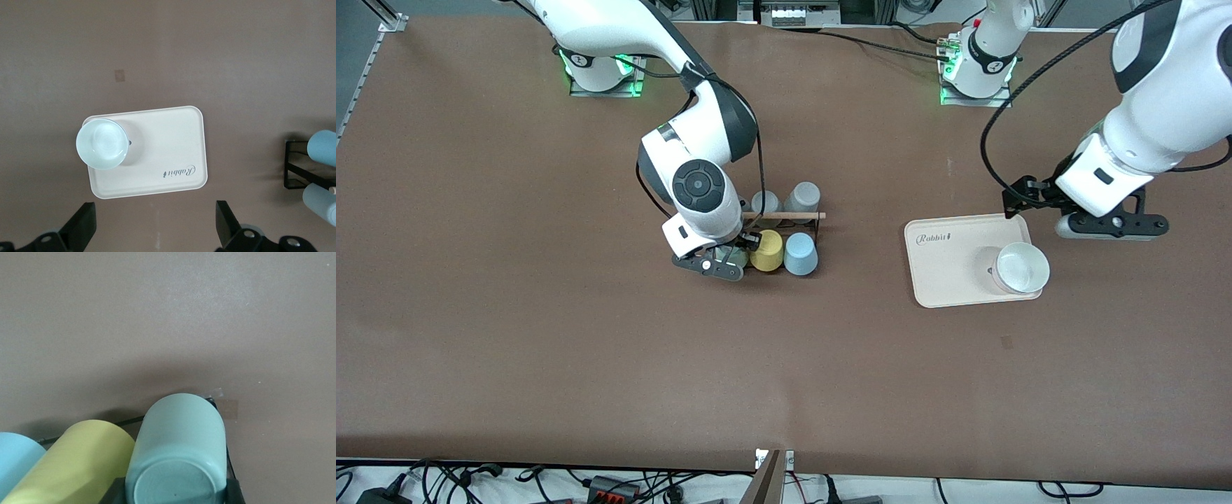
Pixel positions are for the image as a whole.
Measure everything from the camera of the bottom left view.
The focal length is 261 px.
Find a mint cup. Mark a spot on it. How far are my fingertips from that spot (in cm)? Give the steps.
Where the fingertips would meet: at (178, 492), depth ≈ 16.4 cm
Mint cup: at (180, 457), depth ≈ 13.3 cm
Forward = object depth - fingertip depth = 13.3 - 16.4 = -3.1 cm
Right of the fingertips ≈ 0.3 cm
Down from the fingertips ≈ -2.9 cm
Distance = √(forward² + right² + down²) = √((-3.1)² + 0.3² + (-2.9)²) = 4.3 cm
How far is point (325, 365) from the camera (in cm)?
28.8
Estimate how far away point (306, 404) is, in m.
0.298
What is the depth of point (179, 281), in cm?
26.0
